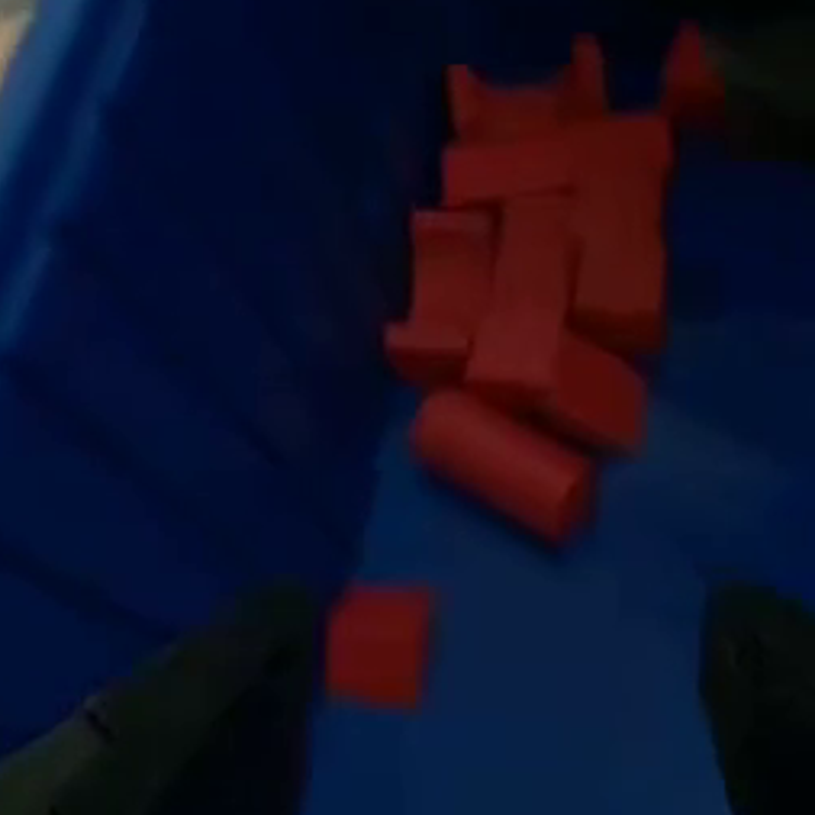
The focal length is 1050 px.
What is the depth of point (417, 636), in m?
0.34
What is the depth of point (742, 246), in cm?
38.6
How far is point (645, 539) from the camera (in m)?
0.35
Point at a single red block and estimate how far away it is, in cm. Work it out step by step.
Position in the image: (378, 645)
Edge pixels: (378, 587), (378, 707)
Size in pixels = 707 - 587 = 120 px
Physical size ~ 4.0 cm
Distance = focal length * physical size / size in pixels = 1050 * 4.0 / 120 = 35.0 cm
